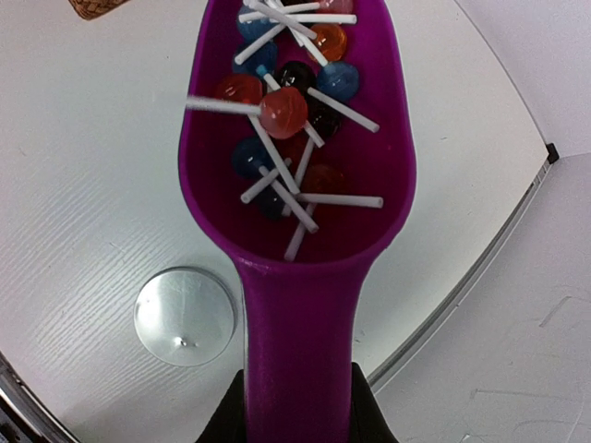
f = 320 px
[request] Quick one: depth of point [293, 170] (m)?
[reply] Approximately 0.101 m.
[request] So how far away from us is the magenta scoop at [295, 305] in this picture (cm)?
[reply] Approximately 6.1 cm.
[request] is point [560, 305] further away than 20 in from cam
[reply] No.
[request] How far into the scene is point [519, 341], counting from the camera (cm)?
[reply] Approximately 22.8 cm.
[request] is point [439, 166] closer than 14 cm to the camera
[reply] No.
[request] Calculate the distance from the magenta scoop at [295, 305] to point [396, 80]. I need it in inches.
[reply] Approximately 2.5 in.
